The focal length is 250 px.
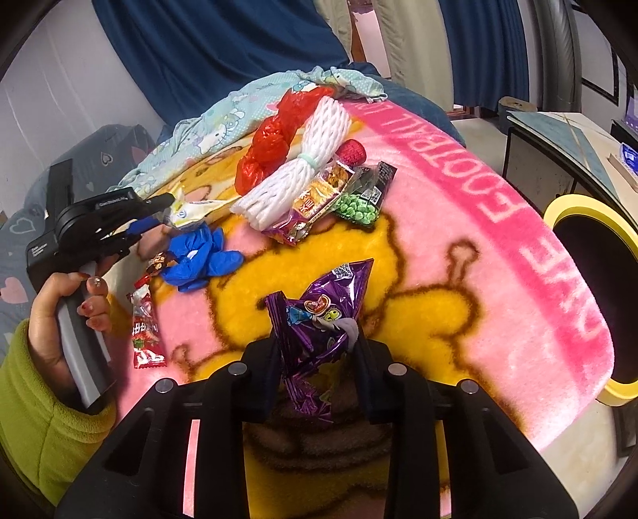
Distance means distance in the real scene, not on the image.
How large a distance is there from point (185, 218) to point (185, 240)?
0.023 m

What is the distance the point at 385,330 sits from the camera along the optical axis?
12.9cm

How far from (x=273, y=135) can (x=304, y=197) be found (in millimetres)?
74

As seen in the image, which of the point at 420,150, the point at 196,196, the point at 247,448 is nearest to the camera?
the point at 247,448

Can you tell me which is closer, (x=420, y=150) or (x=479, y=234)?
(x=479, y=234)

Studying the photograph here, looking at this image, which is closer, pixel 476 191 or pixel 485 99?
pixel 476 191

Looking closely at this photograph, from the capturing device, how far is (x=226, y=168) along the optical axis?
0.350 meters

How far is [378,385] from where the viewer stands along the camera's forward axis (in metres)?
0.071

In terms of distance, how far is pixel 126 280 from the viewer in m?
0.257

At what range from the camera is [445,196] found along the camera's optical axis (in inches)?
7.03

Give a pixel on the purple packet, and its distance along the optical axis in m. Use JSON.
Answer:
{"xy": [323, 319], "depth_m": 0.103}

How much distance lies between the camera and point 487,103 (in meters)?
1.155

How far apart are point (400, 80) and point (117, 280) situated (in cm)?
167.4

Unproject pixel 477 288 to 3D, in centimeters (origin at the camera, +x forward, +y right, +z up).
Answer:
(12.4, 9.7, -1.6)

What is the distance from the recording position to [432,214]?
17.0 cm

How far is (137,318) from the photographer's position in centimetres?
16.4

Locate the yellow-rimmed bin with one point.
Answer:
(574, 208)

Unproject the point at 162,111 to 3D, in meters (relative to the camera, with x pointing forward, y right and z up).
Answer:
(0.979, -0.873, 0.849)
